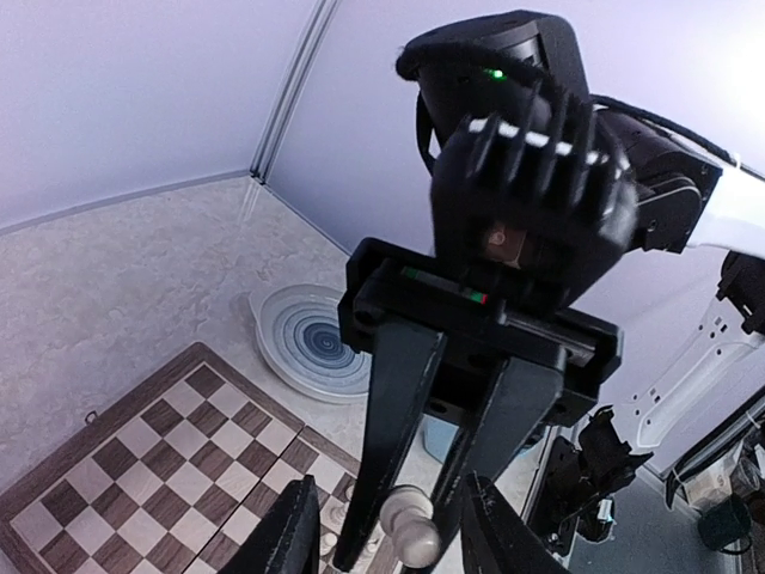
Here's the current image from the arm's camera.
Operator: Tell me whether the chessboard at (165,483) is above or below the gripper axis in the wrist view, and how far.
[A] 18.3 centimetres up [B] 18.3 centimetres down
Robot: B
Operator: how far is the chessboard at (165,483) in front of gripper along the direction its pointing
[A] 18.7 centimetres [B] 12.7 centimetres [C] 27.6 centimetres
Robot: B
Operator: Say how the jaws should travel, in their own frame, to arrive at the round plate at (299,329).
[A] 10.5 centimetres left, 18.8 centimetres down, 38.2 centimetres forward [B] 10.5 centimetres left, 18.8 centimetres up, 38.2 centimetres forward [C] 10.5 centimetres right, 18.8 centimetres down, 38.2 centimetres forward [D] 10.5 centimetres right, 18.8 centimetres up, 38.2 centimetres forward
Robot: A
